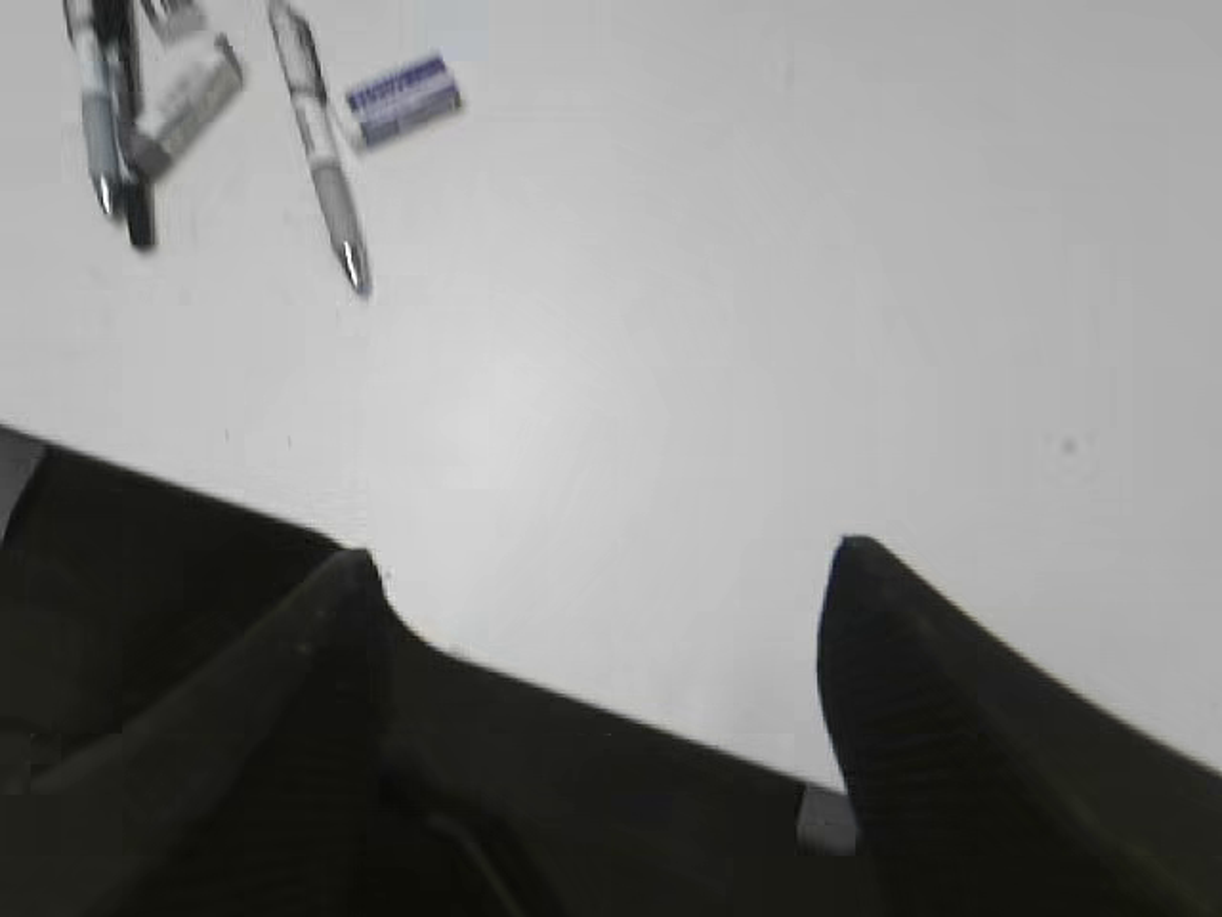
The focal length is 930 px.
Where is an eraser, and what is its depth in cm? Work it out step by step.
Location: (417, 94)
Opposite edges: (342, 126), (453, 78)
Span in pixels = sqrt((453 - 342)^2 + (126 - 78)^2) = 121 px
Actual span: about 4.9 cm
Depth = focal length * actual span / span in pixels = 930 * 4.9 / 121 = 37.7 cm
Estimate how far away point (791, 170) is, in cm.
36.7
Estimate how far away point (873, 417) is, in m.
0.332
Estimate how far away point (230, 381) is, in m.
0.343
